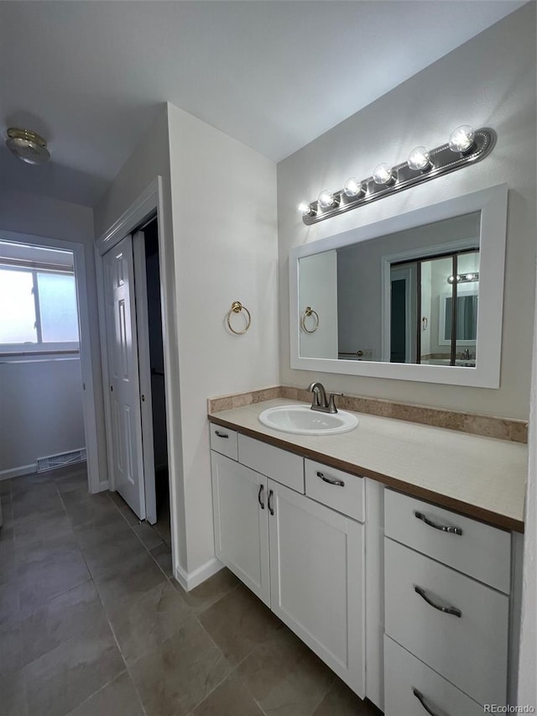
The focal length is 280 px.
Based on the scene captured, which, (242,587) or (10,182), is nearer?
(242,587)

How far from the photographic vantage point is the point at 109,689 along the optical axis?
1065mm

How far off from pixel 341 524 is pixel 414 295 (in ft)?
3.39

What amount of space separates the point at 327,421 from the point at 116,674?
1.34 metres

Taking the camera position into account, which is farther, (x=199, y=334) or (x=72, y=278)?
(x=72, y=278)

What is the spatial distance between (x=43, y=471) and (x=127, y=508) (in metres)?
1.33

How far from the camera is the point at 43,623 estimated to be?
4.36 ft

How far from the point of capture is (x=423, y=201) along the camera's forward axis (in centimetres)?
124

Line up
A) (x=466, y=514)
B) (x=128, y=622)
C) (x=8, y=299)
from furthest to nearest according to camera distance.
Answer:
(x=8, y=299) → (x=128, y=622) → (x=466, y=514)

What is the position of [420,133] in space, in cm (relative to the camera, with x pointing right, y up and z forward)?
(66, 98, 122)

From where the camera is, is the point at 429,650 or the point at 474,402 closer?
the point at 429,650

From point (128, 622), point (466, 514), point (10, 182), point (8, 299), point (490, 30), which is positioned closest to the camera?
point (466, 514)

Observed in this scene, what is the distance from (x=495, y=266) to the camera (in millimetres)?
1062

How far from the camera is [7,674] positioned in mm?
1119

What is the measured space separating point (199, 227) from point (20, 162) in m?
1.33

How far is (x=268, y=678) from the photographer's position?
3.61 feet

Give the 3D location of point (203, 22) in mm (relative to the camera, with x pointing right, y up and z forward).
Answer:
(-227, 1173, 984)

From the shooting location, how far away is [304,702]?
1024 mm

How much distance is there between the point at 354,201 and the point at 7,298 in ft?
11.3

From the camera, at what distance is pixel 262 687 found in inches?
42.2

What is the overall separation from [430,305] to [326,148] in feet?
3.46

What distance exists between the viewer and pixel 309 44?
3.52 feet

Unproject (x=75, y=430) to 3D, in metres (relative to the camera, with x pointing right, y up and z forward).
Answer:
(-2.17, -0.81, 3.16)
